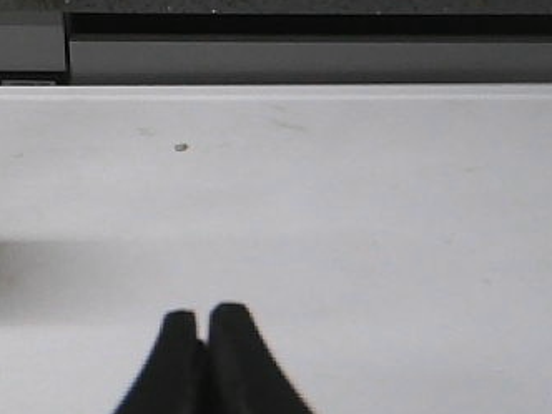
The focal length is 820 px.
**Question:** What's the range from the camera to point x=145, y=47?
1: 3.35m 2: 1.86m 3: 0.58m 4: 1.04m
**Answer:** 3

**Question:** What's the range from the camera to point x=44, y=364?
1: 0.21m 2: 0.12m 3: 0.35m 4: 0.07m
**Answer:** 3

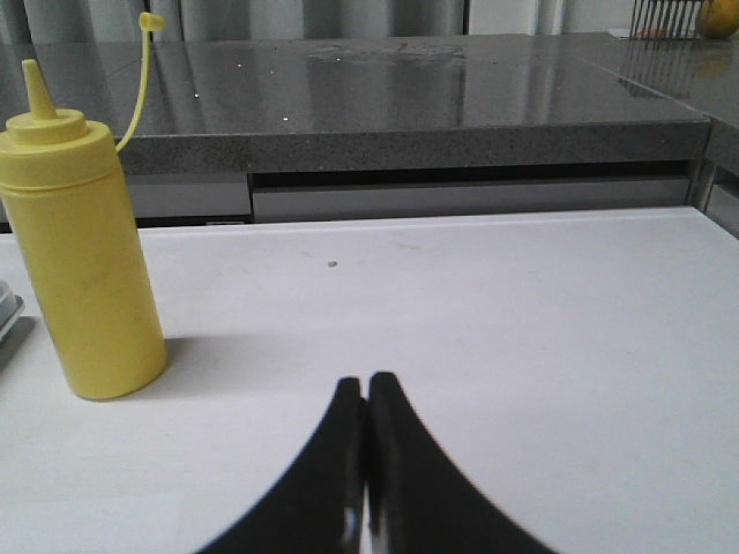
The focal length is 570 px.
**Question:** What's the range from the camera to point x=724, y=312?
1: 0.20m 2: 0.44m 3: 0.29m 4: 0.13m
**Answer:** 2

**Question:** What's the range from the camera to point x=245, y=392?
1: 0.20m 2: 0.37m
**Answer:** 2

